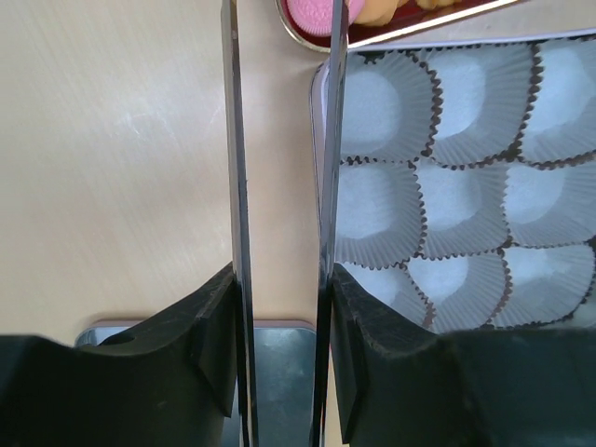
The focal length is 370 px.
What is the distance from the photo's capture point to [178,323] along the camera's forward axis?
0.084 m

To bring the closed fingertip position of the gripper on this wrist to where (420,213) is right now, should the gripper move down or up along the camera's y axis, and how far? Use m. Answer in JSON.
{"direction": "up", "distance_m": 0.025}

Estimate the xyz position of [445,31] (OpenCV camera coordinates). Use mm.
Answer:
(85, -115, 211)

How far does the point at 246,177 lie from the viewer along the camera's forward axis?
23.8 centimetres

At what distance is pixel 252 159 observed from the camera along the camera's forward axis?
0.770ft

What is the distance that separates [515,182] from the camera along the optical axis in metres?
0.227

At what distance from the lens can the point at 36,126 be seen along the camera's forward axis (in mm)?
221

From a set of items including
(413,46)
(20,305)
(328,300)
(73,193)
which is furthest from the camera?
(20,305)

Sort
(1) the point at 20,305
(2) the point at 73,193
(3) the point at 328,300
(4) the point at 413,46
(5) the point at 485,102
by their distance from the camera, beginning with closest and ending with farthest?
(3) the point at 328,300 → (4) the point at 413,46 → (5) the point at 485,102 → (2) the point at 73,193 → (1) the point at 20,305

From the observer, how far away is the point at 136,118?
8.75 inches

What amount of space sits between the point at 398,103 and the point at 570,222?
0.139 m

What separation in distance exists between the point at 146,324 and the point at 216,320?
17 mm

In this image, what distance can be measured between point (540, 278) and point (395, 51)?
0.617 feet

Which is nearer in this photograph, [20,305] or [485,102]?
[485,102]

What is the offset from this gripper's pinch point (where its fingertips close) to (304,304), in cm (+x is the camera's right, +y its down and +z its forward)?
(0.9, 4.1, 12.5)

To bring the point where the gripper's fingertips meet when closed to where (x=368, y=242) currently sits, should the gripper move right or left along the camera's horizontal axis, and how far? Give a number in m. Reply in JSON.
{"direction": "right", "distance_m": 0.047}

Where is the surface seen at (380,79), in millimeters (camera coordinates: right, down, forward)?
(42, -79, 192)

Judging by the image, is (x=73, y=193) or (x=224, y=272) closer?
(x=224, y=272)

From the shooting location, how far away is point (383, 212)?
218mm

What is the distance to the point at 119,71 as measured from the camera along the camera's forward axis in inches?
8.36

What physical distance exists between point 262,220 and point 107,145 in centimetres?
10.8

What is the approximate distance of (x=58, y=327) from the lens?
272 millimetres

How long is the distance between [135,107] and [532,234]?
10.29 inches

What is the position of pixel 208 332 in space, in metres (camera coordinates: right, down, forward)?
(-0.021, 0.024, 0.084)

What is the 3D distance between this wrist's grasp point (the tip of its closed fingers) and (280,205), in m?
0.102

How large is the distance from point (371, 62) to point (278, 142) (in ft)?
0.245

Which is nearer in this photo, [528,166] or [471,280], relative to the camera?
[528,166]
